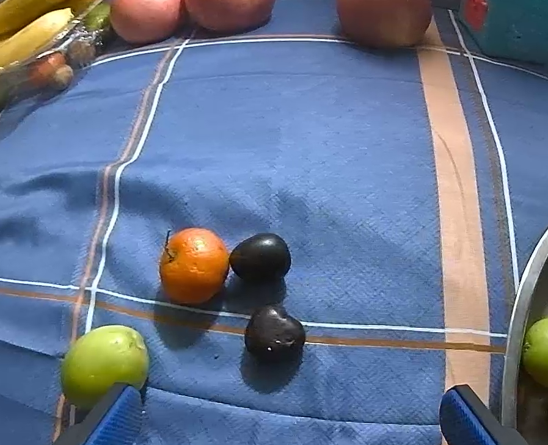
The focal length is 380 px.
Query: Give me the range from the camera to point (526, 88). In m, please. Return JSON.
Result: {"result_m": 0.241}
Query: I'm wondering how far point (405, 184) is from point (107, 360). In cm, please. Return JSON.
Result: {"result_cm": 18.1}
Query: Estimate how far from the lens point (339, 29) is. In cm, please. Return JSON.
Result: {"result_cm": 29.0}
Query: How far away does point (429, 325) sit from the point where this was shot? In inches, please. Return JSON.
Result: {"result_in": 6.6}
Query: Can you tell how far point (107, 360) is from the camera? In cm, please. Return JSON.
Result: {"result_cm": 15.0}
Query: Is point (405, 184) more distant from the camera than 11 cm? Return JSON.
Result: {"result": true}
